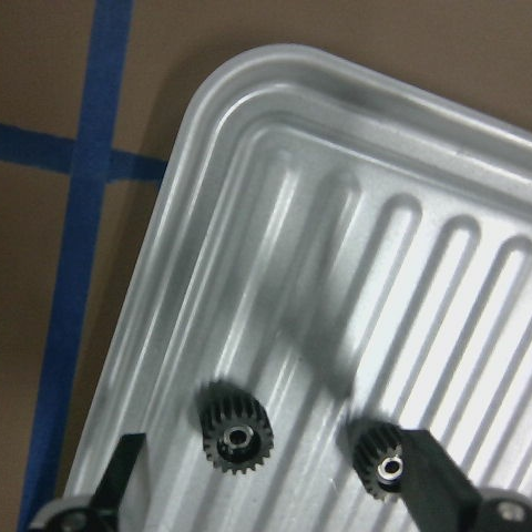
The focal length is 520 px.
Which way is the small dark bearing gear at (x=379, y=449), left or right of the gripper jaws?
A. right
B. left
A.
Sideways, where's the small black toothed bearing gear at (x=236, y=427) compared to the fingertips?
11 mm left.
